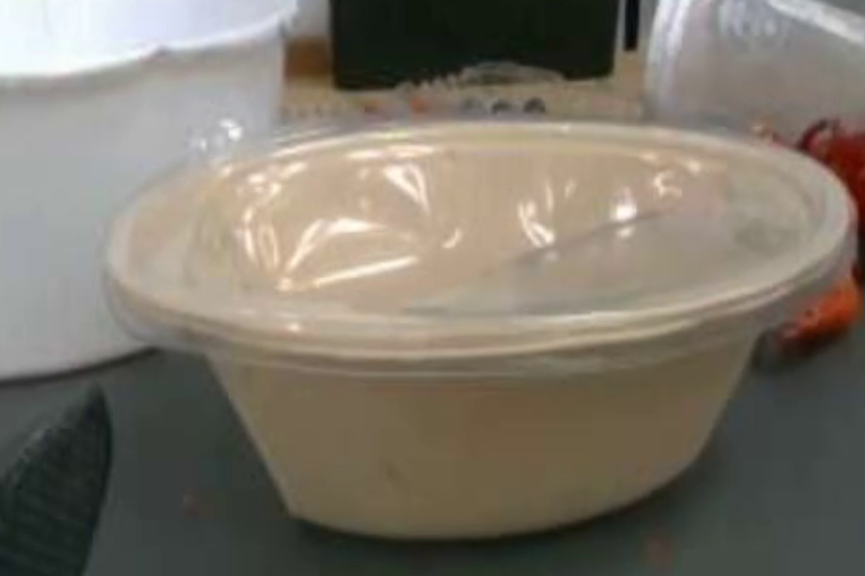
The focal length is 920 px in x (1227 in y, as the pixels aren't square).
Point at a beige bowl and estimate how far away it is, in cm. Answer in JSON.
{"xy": [469, 327], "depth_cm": 19.3}
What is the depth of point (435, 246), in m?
0.31
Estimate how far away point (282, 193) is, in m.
0.30
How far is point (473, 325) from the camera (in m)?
0.19
